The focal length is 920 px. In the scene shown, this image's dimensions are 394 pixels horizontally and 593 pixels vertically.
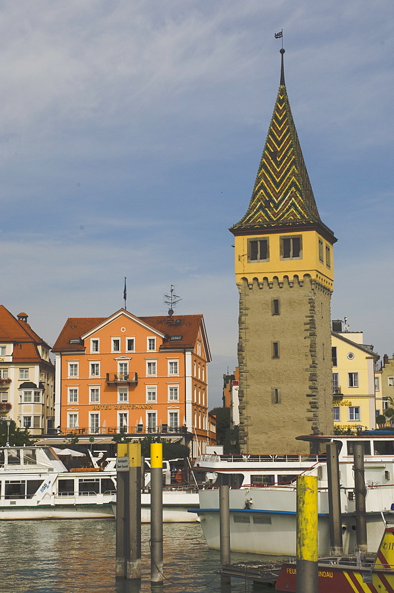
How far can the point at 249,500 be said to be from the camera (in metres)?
33.7

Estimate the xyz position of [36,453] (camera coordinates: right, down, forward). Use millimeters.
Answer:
(-9719, 9522, 55625)

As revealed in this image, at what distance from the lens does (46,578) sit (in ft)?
93.0

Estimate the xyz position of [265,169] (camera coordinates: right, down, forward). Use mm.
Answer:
(4880, -8982, 65250)

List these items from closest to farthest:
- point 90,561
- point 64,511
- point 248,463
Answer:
point 90,561, point 248,463, point 64,511

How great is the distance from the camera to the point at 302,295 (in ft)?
199

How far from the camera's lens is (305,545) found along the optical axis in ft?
52.1

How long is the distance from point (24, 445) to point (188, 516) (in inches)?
1084

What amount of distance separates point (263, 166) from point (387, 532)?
47.1 m

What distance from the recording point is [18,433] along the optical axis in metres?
73.2

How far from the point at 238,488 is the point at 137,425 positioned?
4608 centimetres

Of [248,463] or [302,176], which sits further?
[302,176]

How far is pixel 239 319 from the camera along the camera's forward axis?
6138cm

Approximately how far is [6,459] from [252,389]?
1623 cm

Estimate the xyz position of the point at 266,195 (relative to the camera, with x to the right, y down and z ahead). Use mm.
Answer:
(4837, -7049, 64125)

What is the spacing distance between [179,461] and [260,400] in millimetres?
17707

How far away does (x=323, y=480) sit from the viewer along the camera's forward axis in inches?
1341

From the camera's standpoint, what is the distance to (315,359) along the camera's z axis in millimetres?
59281

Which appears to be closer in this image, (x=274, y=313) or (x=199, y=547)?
(x=199, y=547)

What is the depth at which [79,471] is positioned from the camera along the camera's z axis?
5462 cm

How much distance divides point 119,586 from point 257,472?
14349 mm

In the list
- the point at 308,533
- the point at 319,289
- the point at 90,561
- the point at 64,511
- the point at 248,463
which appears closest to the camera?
the point at 308,533
